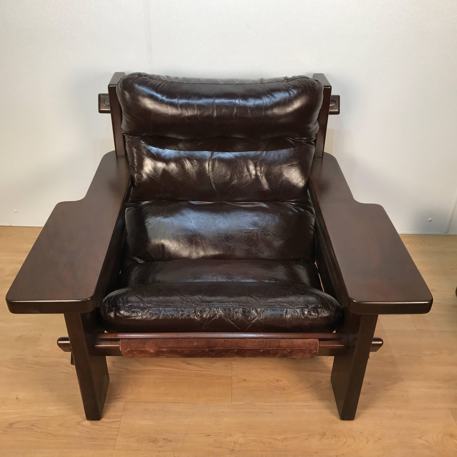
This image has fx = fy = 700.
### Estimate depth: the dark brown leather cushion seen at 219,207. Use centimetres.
207.7cm

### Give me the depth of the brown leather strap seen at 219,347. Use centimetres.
175.0cm

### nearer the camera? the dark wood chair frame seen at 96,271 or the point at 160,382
The dark wood chair frame seen at 96,271

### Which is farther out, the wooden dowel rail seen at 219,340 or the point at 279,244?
The point at 279,244

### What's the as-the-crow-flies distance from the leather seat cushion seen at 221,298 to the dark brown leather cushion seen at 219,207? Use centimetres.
39.5cm

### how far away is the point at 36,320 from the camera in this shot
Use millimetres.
2209mm

